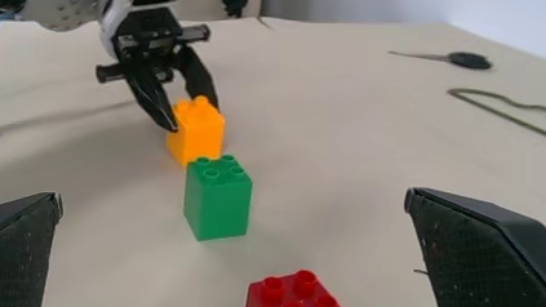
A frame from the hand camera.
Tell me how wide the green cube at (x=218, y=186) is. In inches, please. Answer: 1.6 inches.
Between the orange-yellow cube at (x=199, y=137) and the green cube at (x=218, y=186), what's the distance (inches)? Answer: 3.4 inches.
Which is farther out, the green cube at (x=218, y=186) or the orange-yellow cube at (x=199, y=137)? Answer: The orange-yellow cube.
